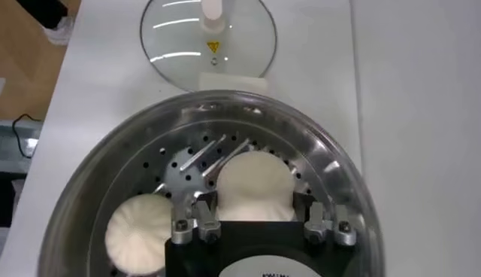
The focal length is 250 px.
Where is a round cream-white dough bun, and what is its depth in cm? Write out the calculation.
Location: (254, 179)
Edge pixels: (217, 185), (294, 185)
Span in pixels = 294 - 217 = 77 px
Real span ≈ 7.3 cm
Distance from the camera = focal length * real span / span in pixels = 250 * 7.3 / 77 = 23.7 cm
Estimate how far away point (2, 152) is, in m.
0.916
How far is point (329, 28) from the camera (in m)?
0.573
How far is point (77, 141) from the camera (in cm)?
42.8
